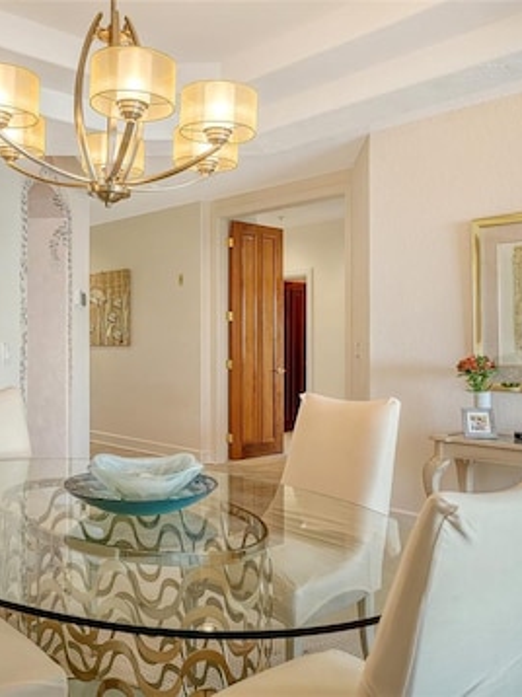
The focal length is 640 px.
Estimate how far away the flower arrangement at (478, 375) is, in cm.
340.8
